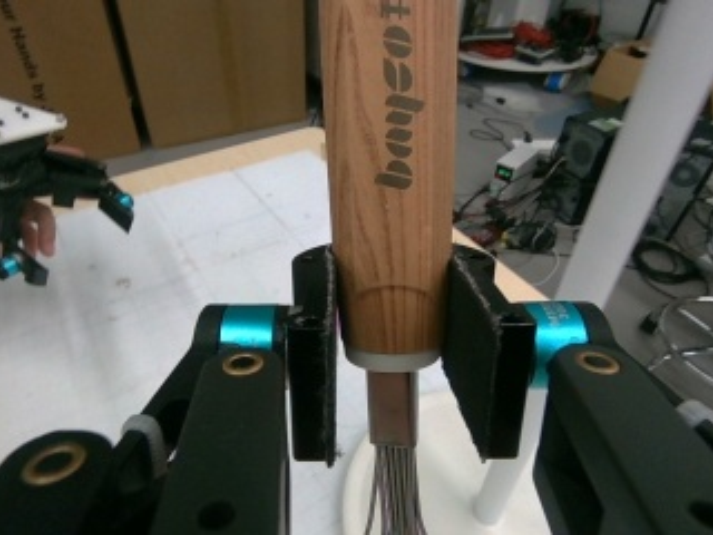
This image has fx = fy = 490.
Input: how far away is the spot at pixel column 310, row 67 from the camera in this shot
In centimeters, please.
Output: 239.5 centimeters.
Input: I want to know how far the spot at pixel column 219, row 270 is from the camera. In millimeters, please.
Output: 555 millimeters.
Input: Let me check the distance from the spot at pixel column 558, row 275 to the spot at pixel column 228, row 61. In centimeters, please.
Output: 155.5 centimeters.
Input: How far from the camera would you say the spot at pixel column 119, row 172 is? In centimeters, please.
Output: 191.8 centimeters.
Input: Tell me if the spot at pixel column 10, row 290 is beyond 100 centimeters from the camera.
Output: No.
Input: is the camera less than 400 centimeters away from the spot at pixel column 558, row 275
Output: Yes.
